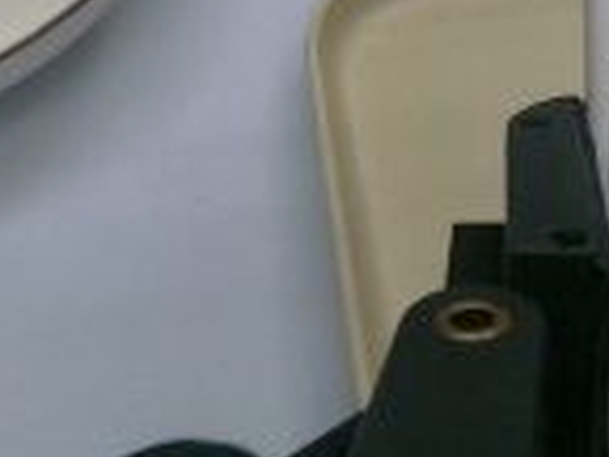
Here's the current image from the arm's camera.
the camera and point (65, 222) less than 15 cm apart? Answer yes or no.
no

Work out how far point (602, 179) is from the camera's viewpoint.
approx. 9.1 cm

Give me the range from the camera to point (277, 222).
approx. 21.2 cm

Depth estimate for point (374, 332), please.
approx. 18.9 cm

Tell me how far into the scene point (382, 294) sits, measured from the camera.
approx. 19.6 cm

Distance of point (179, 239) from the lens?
approx. 21.1 cm

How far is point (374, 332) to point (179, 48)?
approx. 9.9 cm

